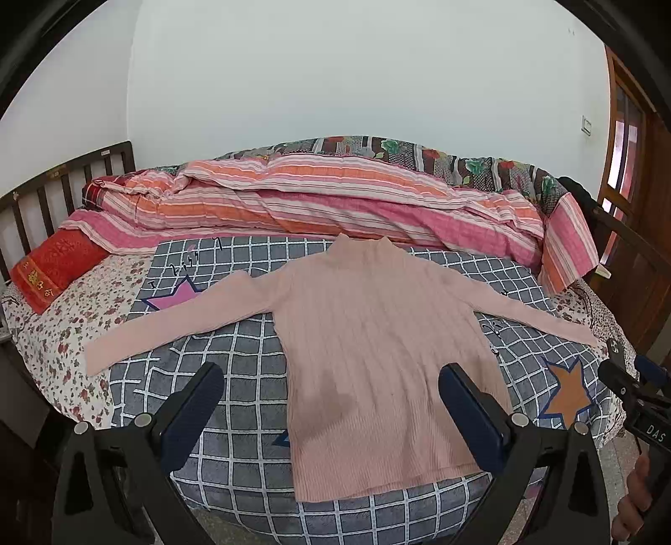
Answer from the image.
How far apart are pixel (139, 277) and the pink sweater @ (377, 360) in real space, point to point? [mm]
Approximately 557 millimeters
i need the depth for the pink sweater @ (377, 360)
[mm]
Approximately 350 millimeters
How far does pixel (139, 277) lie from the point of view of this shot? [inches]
Approximately 19.2 inches
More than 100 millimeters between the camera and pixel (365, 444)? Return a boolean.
True
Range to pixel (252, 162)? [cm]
Approximately 64.7 centimeters
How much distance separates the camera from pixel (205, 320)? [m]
Approximately 0.385 meters
